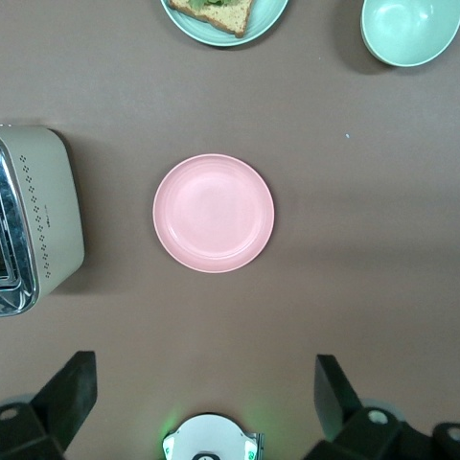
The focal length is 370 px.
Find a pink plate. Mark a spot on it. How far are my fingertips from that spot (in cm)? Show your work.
Where the fingertips would meet: at (206, 374), depth: about 16.4 cm
Pink plate: at (213, 210), depth: about 62.7 cm
Ahead = object depth - fingertip depth = 62.7 - 16.4 = 46.3 cm
Right of the fingertips: about -1.8 cm
Down from the fingertips: about -10.2 cm
Distance = sqrt(ahead^2 + right^2 + down^2) = sqrt(46.3^2 + (-1.8)^2 + (-10.2)^2) = 47.4 cm
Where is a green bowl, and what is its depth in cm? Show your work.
Position in the image: (404, 33)
Opposite edges: (362, 33), (455, 33)
Span in pixels = 455 - 362 = 93 px
Real span: about 12.7 cm
Distance from the camera = focal length * real span / span in pixels = 370 * 12.7 / 93 = 50.5 cm
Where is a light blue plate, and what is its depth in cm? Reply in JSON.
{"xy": [262, 21], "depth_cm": 54.9}
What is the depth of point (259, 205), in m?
0.619
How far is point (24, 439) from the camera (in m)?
0.095
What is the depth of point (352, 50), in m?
0.563
